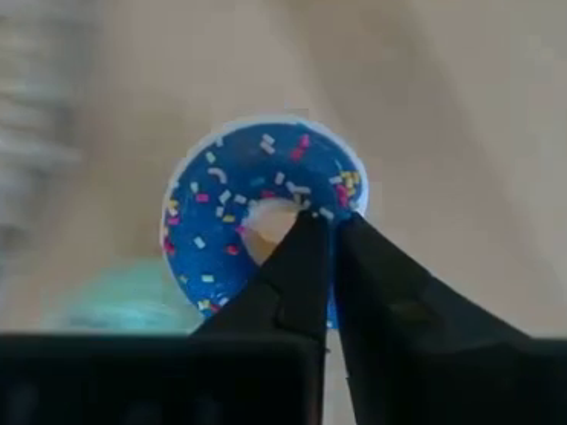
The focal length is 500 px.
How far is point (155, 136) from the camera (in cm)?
18.7
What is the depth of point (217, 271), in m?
0.106
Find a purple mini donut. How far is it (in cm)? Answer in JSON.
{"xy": [252, 187], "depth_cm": 10.3}
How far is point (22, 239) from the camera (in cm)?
17.6
